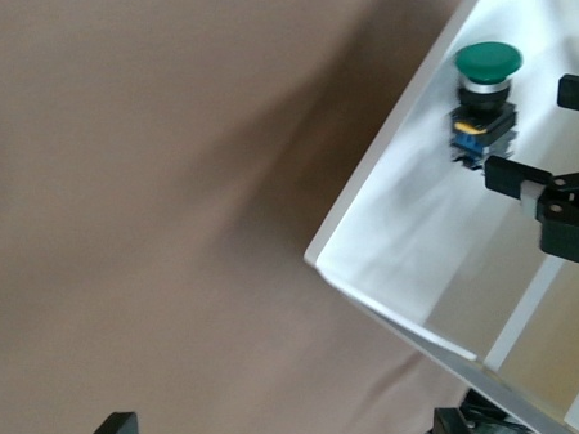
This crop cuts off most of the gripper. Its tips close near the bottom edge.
Operator: which direction should the robot hand go, and how much, to face the button located at (488, 63) straight on
(A) right: 11.1 centimetres; up: 15.1 centimetres
(B) right: 11.1 centimetres; down: 15.1 centimetres
(C) left: 11.1 centimetres; down: 15.1 centimetres
(D) left: 11.1 centimetres; up: 15.1 centimetres
Robot: (A) right: 11.1 centimetres; up: 15.1 centimetres
Operator: Which way, up or down in the wrist camera picture, should the jaws move so they point straight at the drawer located at (393, 175)?
(A) up
(B) down
Robot: (A) up
Operator: Would the gripper still be short of the drawer located at (393, 175) after advancing 7 centimetres in the direction it points?
(A) Yes
(B) No
Robot: (A) Yes
Operator: Is the gripper going to be short of the button located at (488, 63) even after moving 9.6 centimetres in the direction it points?
(A) No
(B) Yes
Robot: (B) Yes
Operator: Give me the side offset to the drawer located at (393, 175), measured from the fingertips.
(A) left: 5.6 centimetres
(B) right: 5.6 centimetres
Robot: (B) right: 5.6 centimetres
